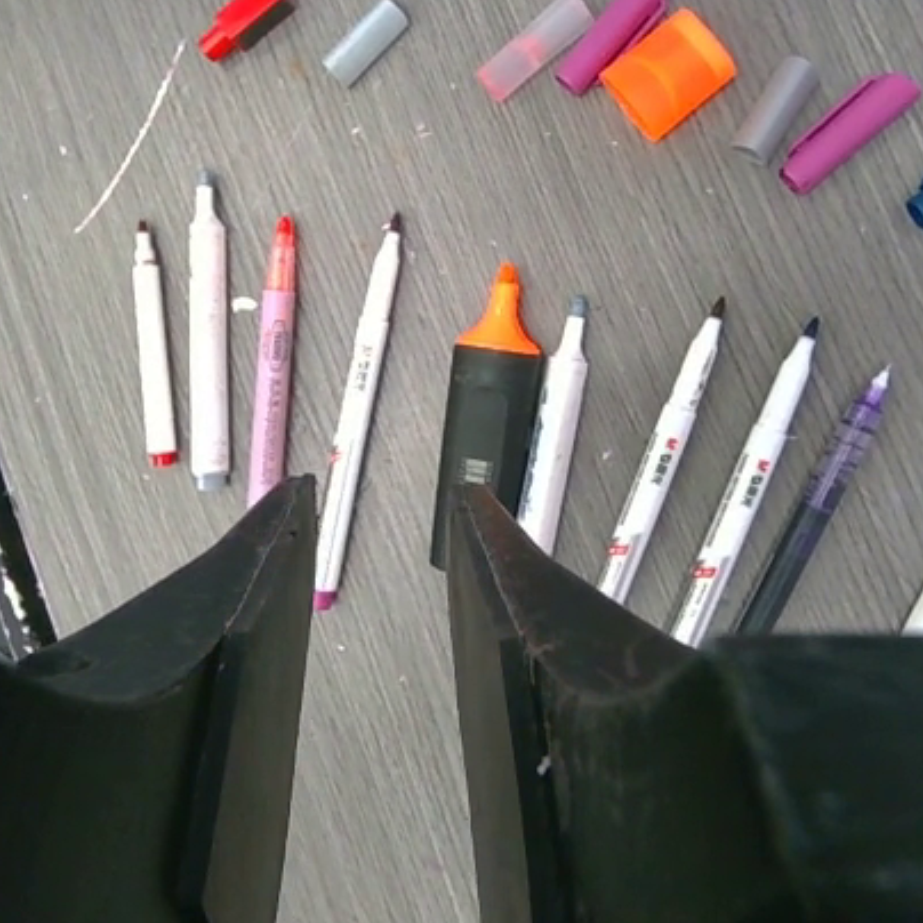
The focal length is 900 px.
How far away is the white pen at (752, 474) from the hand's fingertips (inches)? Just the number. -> 6.4
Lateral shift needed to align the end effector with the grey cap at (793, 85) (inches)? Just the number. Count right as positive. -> +4.7
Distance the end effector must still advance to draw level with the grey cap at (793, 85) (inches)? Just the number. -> 6.1
